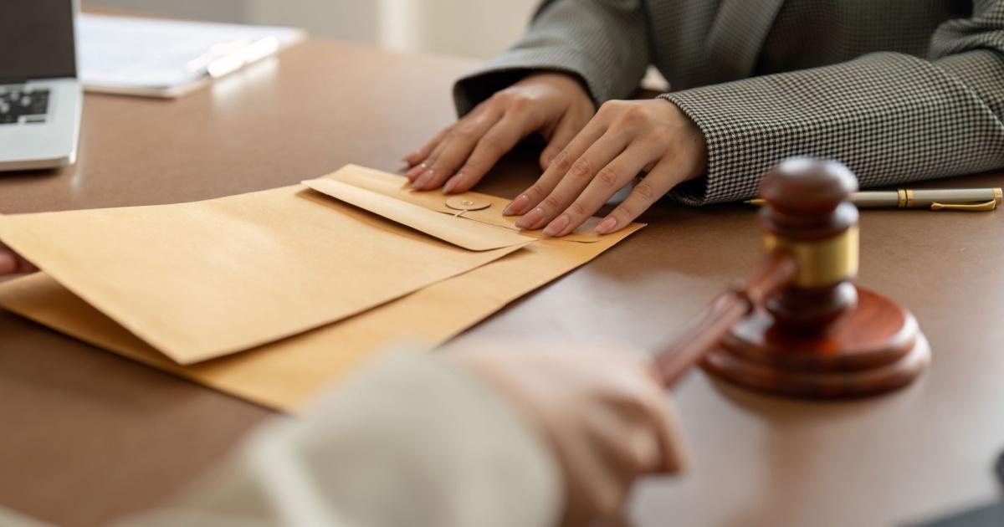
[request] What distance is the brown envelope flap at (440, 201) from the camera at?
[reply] 1.04 m
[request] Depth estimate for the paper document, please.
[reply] 1.41 m
